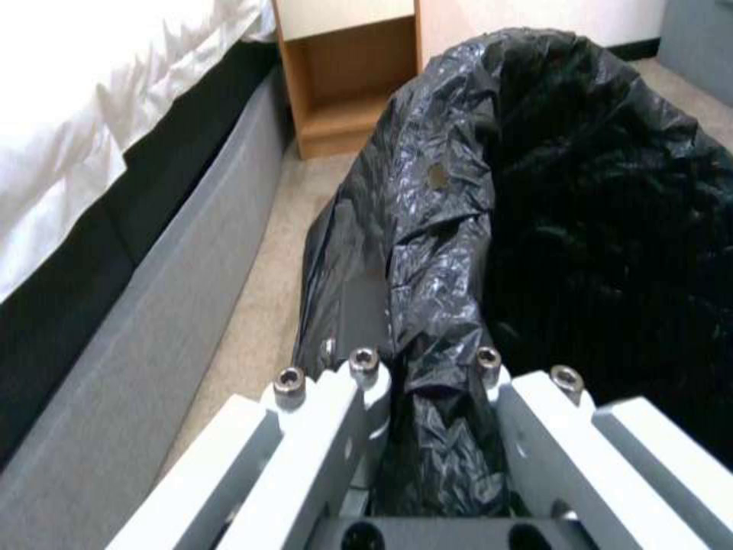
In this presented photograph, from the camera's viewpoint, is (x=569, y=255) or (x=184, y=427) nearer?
(x=569, y=255)

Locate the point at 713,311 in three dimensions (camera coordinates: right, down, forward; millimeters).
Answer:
(180, 16, 189)

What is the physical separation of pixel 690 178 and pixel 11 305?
0.54 meters

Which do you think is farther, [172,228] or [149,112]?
[172,228]

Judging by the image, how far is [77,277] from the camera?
1.444 ft

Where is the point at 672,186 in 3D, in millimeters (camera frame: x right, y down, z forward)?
(145, -30, 173)

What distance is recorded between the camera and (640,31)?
4.085 feet

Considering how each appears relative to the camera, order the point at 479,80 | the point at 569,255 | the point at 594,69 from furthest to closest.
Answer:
the point at 569,255
the point at 594,69
the point at 479,80

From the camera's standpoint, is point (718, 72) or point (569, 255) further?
point (718, 72)

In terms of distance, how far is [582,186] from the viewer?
0.600 feet

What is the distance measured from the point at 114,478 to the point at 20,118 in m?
0.32

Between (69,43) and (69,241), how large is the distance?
6.46 inches

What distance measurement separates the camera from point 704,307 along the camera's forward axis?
19.1cm

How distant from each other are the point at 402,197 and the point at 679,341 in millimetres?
190

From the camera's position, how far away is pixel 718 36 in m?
0.98

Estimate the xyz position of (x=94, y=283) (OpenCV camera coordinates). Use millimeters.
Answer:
(-342, 11, 464)

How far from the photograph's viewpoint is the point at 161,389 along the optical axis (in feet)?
1.79

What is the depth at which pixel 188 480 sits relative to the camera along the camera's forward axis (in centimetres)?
6.7

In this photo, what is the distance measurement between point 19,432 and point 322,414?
446mm

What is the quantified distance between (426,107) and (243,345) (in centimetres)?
63.6

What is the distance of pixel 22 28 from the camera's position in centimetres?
33.5

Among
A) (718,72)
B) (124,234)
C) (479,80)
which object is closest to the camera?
(479,80)

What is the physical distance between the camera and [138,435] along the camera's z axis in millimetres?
494
